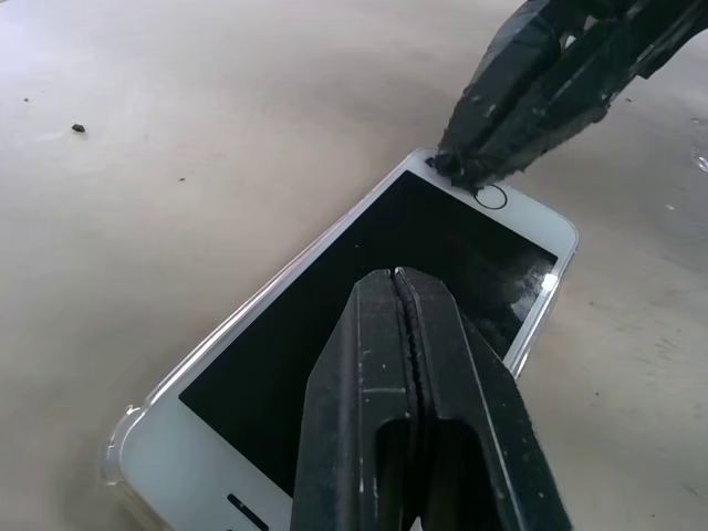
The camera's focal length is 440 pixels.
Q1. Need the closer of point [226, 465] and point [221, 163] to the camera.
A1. point [226, 465]

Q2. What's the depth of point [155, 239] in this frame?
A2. roughly 11.0 centimetres

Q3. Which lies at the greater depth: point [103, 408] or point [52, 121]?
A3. point [52, 121]

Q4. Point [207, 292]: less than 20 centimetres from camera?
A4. yep

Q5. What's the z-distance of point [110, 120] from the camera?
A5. roughly 13.1 centimetres

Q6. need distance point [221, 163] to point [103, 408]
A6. roughly 7.4 centimetres

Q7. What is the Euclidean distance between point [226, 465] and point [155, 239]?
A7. roughly 5.9 centimetres

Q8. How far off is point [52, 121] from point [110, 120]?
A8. roughly 1.6 centimetres

